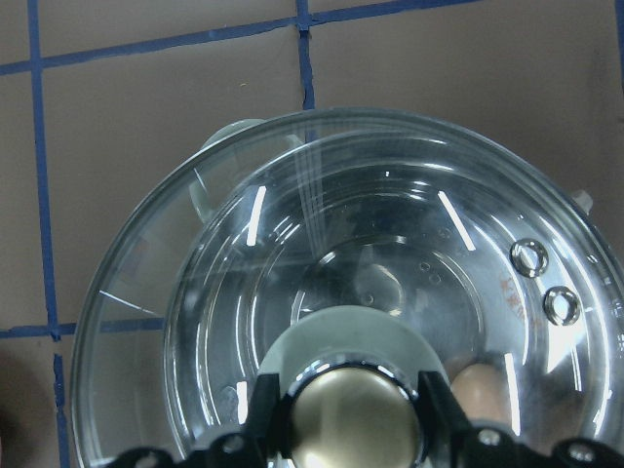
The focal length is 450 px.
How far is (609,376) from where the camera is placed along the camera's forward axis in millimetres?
194

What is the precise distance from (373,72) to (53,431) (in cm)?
41.4

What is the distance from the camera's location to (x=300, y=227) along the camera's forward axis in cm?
24.7

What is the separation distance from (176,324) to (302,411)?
0.120m

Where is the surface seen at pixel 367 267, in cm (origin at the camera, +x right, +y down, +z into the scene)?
(3.3, 2.1, 28.1)

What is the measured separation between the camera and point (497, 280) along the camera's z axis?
0.237m

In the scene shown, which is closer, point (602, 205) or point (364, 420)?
point (364, 420)

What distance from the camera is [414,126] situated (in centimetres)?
19.7

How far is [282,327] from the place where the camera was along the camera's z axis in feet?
0.911

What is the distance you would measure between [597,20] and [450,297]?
0.249 m

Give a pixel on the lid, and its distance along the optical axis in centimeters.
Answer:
(195, 292), 23.5 centimeters

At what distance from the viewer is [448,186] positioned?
0.215 metres

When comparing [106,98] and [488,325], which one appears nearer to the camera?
[488,325]

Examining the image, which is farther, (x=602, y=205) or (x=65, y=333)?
(x=65, y=333)

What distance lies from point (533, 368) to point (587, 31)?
266 mm

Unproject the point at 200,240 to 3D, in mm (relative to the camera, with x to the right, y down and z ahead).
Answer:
(-57, 3, 226)

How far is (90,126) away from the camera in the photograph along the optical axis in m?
0.398

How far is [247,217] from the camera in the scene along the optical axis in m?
0.231
